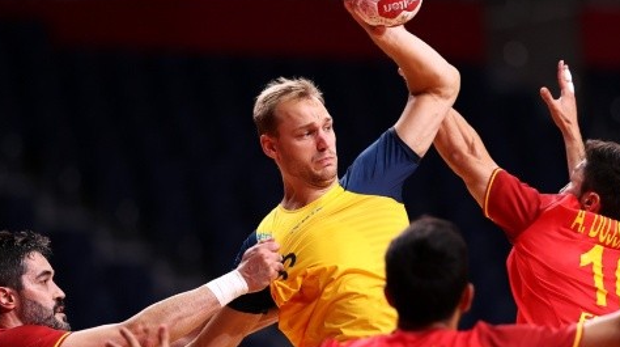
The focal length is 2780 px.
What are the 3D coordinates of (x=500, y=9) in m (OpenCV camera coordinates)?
(2.35, -2.02, 34.41)

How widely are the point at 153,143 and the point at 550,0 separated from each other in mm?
7115

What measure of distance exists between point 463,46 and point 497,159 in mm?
3084

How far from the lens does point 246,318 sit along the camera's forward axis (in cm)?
1212

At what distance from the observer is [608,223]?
11854 millimetres

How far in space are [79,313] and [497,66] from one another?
38.6 feet

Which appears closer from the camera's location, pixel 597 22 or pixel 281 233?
pixel 281 233

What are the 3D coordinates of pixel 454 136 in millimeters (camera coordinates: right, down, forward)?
(630, -160, 12134)

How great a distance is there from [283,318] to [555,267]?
3.81 feet

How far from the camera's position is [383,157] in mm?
11380

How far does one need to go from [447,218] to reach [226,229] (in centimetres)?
274

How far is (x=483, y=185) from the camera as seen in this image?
12031 mm

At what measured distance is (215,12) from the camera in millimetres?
30729

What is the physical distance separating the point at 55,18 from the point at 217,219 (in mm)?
4861

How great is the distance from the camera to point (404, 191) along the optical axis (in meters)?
28.2

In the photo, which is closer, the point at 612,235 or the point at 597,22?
the point at 612,235

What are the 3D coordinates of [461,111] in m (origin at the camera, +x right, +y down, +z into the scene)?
(1.71, -0.70, 31.47)

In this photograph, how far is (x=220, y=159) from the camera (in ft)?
92.7

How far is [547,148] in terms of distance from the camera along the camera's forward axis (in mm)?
30847

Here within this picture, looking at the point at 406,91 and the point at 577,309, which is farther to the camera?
the point at 406,91

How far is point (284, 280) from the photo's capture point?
36.8 ft
